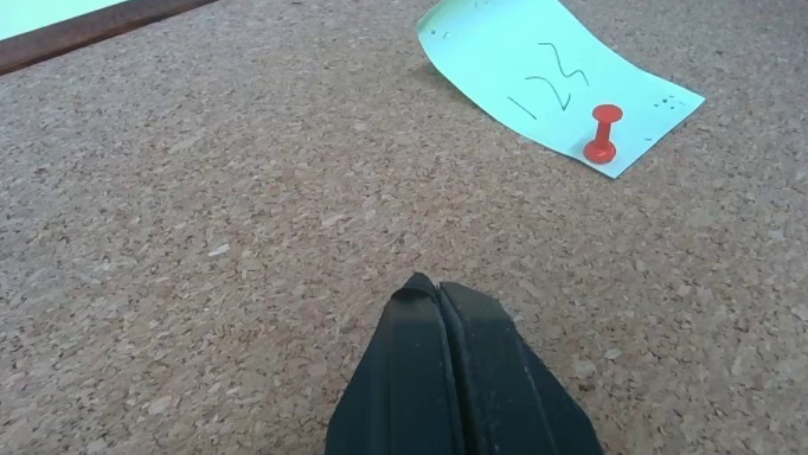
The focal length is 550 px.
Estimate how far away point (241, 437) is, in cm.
9.1
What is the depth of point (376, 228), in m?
0.123
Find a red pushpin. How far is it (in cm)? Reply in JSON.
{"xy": [600, 137], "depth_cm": 13.4}
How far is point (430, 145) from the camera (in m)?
0.143
